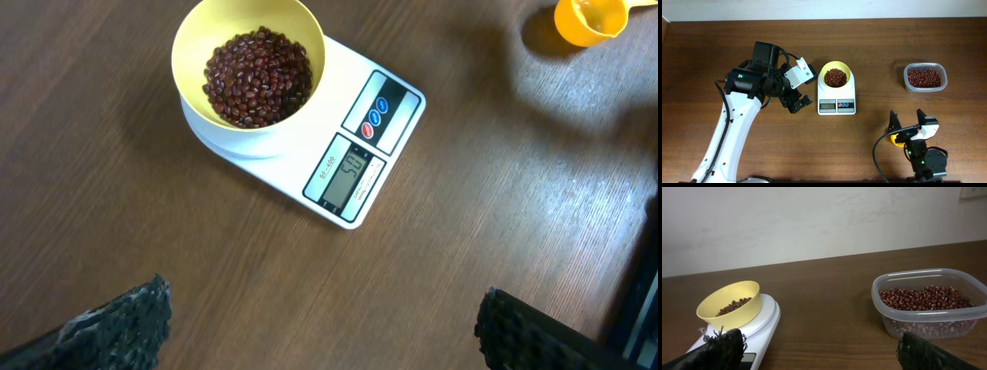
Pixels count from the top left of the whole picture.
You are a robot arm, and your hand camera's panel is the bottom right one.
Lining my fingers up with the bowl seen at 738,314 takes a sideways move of 15.0 centimetres to the left.
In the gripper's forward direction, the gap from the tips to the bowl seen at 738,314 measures 16.4 centimetres.
